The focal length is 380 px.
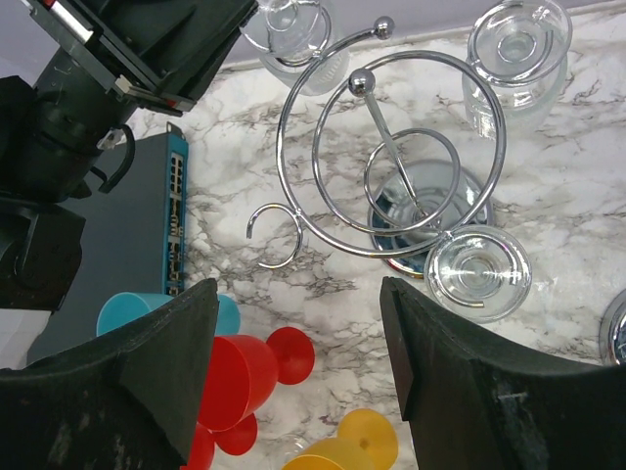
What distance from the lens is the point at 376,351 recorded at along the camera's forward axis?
1.545 ft

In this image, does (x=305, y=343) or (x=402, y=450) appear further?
(x=305, y=343)

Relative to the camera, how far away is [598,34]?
0.426m

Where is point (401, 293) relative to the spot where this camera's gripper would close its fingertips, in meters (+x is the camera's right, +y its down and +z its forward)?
(0.033, -0.002, -0.026)

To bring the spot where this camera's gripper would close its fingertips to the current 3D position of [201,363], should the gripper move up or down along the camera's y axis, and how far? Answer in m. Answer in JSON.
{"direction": "down", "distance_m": 0.022}

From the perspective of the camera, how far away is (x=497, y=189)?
0.444m

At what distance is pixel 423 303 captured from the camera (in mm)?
112

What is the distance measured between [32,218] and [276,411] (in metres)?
0.376

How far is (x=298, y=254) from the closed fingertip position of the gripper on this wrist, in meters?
0.377

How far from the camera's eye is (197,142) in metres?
0.620

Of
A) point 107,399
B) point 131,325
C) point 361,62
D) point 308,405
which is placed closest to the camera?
point 107,399

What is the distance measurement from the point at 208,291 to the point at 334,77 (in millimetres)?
208

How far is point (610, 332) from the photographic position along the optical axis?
1.240 feet

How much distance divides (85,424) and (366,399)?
448 mm

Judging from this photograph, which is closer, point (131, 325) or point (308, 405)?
point (131, 325)

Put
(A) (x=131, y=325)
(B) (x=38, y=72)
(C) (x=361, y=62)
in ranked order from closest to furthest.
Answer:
(A) (x=131, y=325) → (C) (x=361, y=62) → (B) (x=38, y=72)

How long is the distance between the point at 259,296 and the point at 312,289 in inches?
3.18

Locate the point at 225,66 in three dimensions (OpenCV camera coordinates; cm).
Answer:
(-14.7, -27.9, 61.9)

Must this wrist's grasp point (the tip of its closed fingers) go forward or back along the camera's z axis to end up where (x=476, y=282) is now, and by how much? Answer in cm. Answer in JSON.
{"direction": "forward", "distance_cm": 7.1}

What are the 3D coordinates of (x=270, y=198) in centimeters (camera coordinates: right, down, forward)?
(-6.6, -5.7, 55.5)

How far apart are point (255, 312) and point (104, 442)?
47.6cm

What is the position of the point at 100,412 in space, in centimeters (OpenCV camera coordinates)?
(-3.9, 3.1, 6.8)

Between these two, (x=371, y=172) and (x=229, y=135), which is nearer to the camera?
(x=371, y=172)

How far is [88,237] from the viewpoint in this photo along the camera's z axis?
62.1 cm

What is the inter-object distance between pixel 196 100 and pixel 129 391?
0.250 metres

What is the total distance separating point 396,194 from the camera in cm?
47.0

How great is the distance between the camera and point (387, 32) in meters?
0.244
